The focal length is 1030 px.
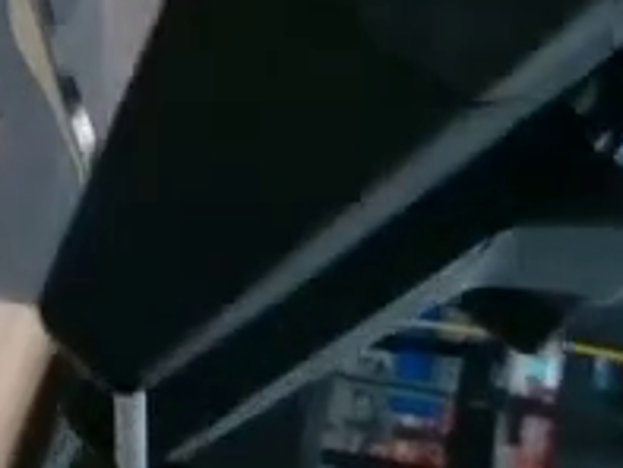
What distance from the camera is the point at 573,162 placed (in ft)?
0.46

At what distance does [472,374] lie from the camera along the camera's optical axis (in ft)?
10.46

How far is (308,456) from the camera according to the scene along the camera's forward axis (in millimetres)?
2385

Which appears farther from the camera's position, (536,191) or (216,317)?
(536,191)

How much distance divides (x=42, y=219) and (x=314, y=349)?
0.743 feet

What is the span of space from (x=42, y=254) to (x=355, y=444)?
299.2 cm

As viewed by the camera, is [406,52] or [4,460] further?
[4,460]

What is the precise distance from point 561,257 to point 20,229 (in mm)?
228

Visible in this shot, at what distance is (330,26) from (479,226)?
4.8 cm

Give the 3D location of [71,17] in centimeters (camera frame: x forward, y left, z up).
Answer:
(30.6, 7.2, 6.5)

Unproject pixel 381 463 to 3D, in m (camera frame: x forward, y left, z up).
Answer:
(2.997, -0.185, -0.651)

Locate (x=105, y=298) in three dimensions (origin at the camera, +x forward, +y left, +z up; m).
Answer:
(0.087, 0.018, -0.005)

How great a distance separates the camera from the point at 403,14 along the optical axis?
90 millimetres

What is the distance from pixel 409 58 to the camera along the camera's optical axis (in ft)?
0.29

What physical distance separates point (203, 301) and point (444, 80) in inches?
1.02

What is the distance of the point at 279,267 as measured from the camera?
87 mm

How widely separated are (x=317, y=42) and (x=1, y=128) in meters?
0.25

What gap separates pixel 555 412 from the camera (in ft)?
10.86

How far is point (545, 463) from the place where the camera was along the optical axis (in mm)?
3269

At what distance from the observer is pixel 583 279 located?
0.15 metres

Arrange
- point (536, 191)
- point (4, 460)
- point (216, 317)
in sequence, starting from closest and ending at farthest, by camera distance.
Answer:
point (216, 317) → point (536, 191) → point (4, 460)

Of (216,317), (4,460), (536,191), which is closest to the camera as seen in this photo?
(216,317)

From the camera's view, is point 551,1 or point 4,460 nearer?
point 551,1
